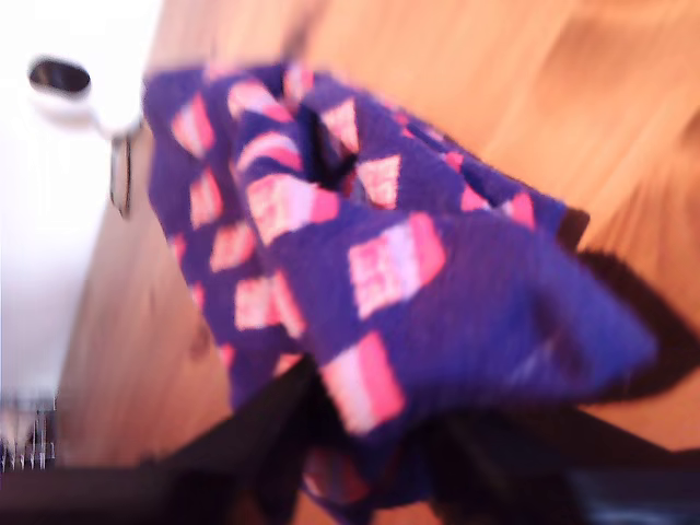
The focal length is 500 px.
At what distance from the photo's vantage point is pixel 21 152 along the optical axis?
607 mm

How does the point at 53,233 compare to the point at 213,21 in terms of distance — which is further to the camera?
the point at 53,233

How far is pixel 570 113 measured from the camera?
0.13 meters

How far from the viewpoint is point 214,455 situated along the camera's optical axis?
8.1 cm

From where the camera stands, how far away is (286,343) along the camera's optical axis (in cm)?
14.2

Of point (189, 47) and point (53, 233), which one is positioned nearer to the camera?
point (189, 47)

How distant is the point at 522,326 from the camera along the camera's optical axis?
0.311 feet

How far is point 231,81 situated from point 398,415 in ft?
0.39

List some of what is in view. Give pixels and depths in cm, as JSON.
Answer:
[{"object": "checked socks", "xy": [383, 252], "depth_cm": 10.1}]

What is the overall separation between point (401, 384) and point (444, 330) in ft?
0.04

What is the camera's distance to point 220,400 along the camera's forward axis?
30.7cm

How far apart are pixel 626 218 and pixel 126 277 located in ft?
1.78

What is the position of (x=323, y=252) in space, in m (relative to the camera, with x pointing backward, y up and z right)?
(-0.105, 0.002, -0.007)

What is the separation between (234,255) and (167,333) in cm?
28.3

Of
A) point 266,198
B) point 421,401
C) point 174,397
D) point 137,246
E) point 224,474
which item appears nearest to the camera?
point 224,474

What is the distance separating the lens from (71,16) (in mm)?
545

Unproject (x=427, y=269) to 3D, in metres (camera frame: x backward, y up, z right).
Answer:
(-0.098, -0.001, 0.014)

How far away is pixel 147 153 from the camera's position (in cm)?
54.5
